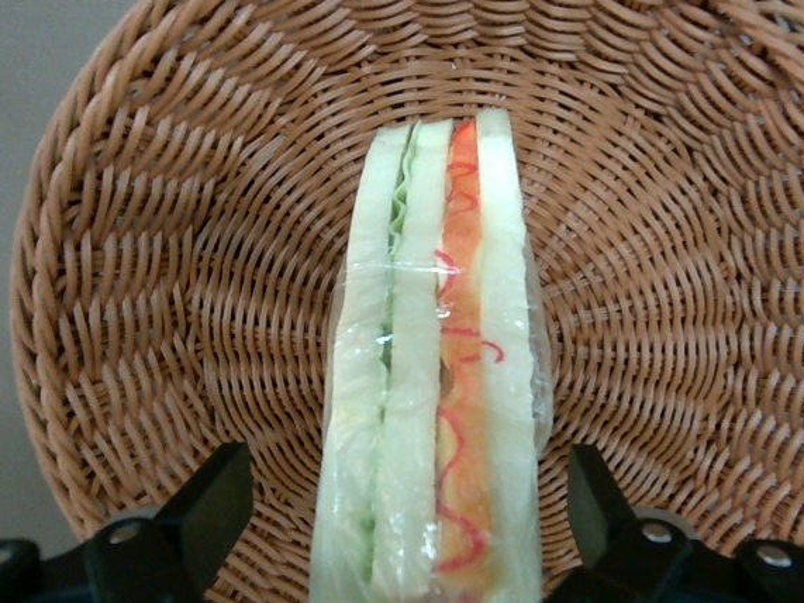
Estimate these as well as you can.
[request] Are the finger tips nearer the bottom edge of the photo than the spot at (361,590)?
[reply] No.
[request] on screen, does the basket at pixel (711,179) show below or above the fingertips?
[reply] Above.
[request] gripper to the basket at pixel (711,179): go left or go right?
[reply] Right.
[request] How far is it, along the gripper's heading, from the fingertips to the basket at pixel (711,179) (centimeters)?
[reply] 5.2 centimetres.
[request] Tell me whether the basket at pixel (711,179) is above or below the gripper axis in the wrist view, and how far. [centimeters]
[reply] 8.2 centimetres up.
